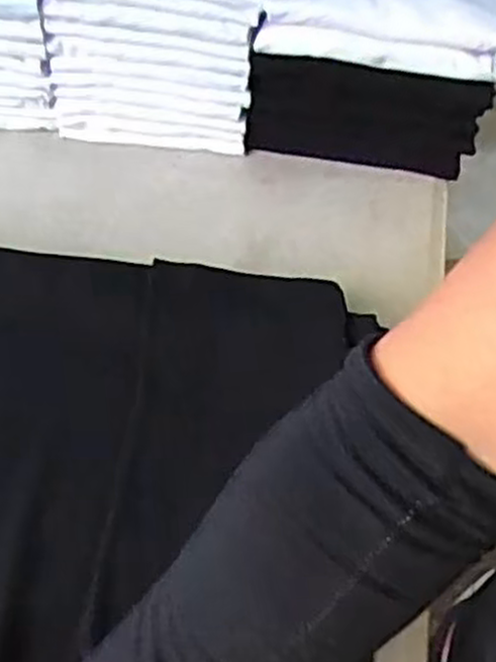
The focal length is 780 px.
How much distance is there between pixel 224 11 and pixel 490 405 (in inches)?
22.85

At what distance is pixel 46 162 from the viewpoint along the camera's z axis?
33.66 inches

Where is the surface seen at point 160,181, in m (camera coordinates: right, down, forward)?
(-0.095, -0.159, 0.838)

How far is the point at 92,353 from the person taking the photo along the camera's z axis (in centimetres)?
61.2

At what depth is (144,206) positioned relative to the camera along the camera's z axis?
0.819 metres

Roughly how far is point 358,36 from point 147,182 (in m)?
0.257

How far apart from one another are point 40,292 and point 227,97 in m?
0.301

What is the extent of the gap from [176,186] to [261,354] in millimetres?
281

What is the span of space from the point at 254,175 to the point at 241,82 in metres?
0.096

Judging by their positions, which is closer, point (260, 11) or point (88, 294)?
point (88, 294)

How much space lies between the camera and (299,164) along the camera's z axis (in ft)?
2.769

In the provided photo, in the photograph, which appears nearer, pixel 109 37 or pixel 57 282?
pixel 57 282

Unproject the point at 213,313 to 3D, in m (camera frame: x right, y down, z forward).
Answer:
(-0.029, -0.013, 0.638)

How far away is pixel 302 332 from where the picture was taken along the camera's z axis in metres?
0.636

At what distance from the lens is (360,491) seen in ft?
0.958

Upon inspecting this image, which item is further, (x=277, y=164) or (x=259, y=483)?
(x=277, y=164)

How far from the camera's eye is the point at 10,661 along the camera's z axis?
1.510 ft

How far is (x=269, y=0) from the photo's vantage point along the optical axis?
72.5 centimetres

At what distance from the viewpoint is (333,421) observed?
29.9 centimetres

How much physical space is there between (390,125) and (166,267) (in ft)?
0.948

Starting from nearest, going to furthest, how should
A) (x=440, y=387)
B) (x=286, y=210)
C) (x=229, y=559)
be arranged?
(x=440, y=387)
(x=229, y=559)
(x=286, y=210)

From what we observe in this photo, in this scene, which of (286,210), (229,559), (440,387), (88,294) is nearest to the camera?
(440,387)

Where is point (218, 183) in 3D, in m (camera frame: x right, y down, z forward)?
(-0.032, -0.153, 0.826)
